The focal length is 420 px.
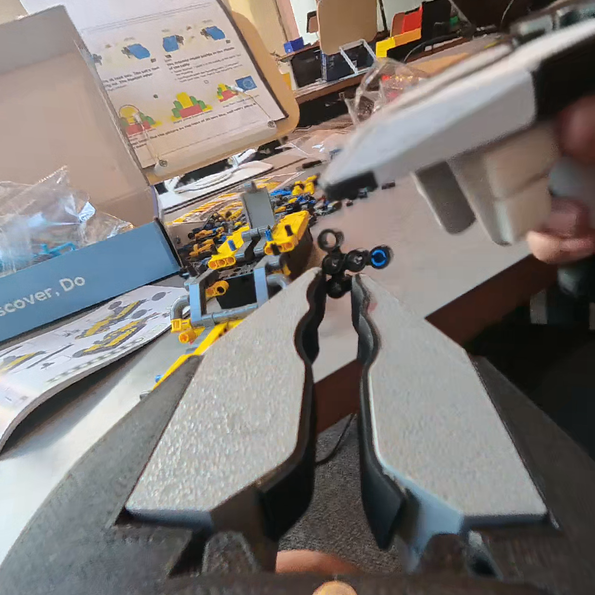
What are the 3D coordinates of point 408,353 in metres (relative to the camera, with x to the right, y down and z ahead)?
(0.026, 0.013, 0.093)

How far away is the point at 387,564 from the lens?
75.9 centimetres

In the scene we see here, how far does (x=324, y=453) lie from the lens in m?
1.051

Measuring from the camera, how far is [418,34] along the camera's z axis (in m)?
2.490

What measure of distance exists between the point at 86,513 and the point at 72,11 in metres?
0.862

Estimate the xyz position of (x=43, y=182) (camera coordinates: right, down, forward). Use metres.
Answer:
(-0.222, -0.101, 0.412)

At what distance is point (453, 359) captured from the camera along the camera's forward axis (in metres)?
0.090

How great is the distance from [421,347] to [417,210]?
0.317m

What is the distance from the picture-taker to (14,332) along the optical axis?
0.419 m

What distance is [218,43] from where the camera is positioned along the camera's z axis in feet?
2.469

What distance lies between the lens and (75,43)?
0.635 m

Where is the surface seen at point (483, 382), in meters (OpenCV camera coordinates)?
(0.039, 0.018, 0.083)

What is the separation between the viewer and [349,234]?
38.8cm

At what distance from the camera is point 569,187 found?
0.165 m
